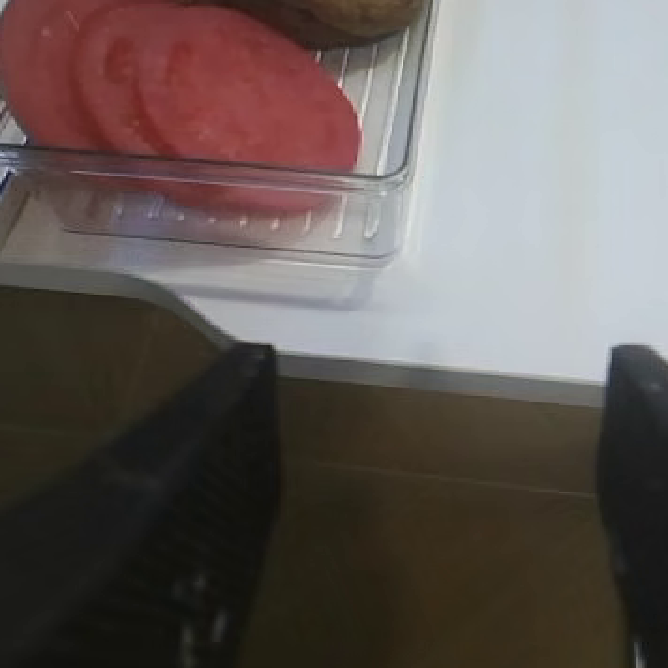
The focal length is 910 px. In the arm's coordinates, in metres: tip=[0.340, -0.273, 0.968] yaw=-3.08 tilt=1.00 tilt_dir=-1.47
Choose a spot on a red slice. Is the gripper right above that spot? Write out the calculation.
Red slice: pixel (40, 17)
Spot straight below the gripper: (467, 647)
Gap right in the picture ~ -0.133 m
Gap up in the picture ~ 0.176 m
Picture right, in the arm's axes = (cos(yaw), sin(yaw)) = (cos(-3.08), sin(-3.08)) = (-0.998, -0.062)
Picture up, in the arm's axes = (-sin(yaw), cos(yaw)) = (0.062, -0.998)
Move = gap right * picture right + gap up * picture up = -0.133 * (-0.998, -0.062) + 0.176 * (0.062, -0.998) = (0.144, -0.167) m
Goal = tip + move = (0.340, -0.273) + (0.144, -0.167) = (0.484, -0.440) m
Distance to move = sqrt(0.144**2 + (-0.167)**2) = 0.221 m
Lined up (within 0.02 m)? 0.221 >= 0.02, so no
